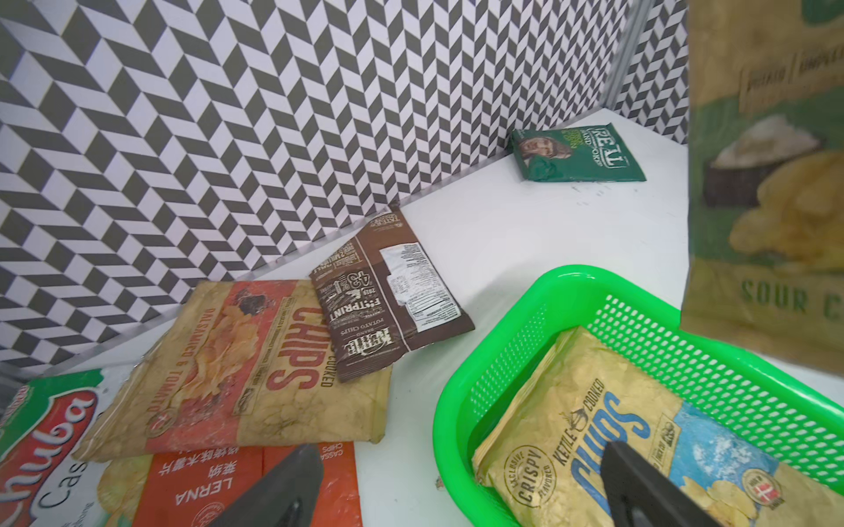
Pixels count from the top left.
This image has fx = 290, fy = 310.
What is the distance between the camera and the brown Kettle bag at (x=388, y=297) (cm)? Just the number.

38.2

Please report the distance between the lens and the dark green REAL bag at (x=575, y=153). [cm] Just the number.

59.3

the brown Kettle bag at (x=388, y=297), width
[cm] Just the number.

15.5

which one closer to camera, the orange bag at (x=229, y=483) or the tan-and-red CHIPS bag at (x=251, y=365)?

orange bag

